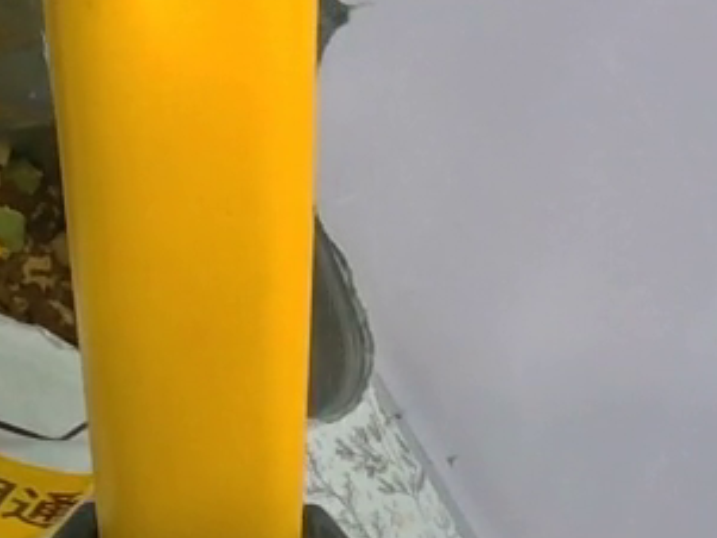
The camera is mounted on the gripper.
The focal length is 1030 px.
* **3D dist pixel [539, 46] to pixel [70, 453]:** 0.465 meters
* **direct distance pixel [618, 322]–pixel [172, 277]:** 0.586 meters
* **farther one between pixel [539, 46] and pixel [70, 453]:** pixel [539, 46]
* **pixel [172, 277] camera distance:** 0.088 meters
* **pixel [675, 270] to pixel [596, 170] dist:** 0.072 meters
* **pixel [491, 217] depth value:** 0.665 meters
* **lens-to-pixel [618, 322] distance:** 0.649 meters
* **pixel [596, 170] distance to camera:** 0.622 meters
